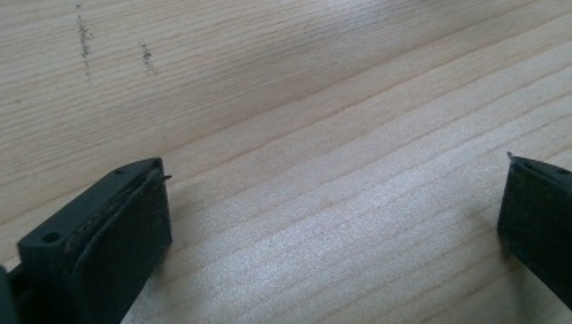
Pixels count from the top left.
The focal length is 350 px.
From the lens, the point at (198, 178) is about 10.6 cm away.
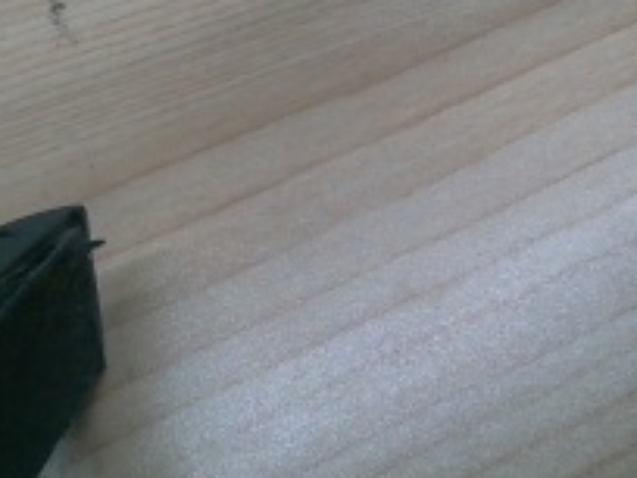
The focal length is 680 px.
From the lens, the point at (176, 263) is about 10.5 cm away.
